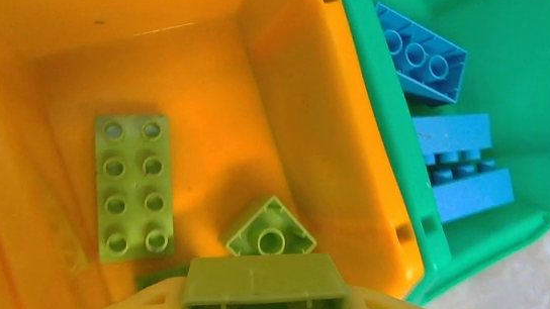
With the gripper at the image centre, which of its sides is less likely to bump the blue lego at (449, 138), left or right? left
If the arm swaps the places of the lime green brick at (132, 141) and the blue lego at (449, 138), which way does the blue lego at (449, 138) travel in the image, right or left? left
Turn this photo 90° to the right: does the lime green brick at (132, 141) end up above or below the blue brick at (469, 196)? above
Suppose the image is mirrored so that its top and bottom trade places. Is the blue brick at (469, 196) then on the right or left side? right
